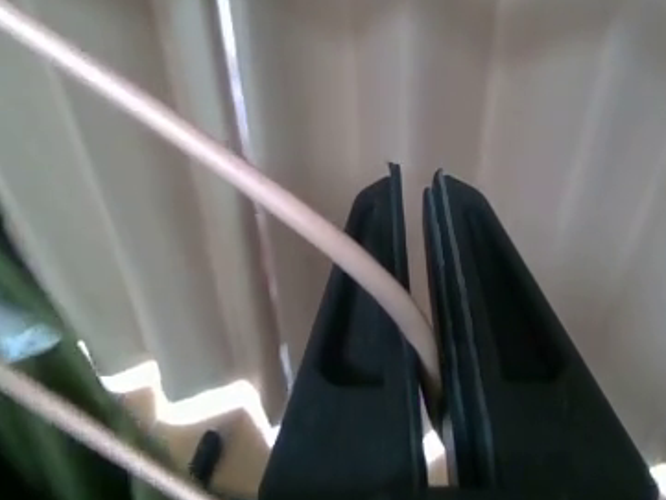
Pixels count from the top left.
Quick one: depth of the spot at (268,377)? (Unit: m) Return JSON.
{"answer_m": 1.095}
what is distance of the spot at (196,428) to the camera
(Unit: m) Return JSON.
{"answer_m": 1.184}
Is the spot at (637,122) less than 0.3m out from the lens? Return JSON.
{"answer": false}
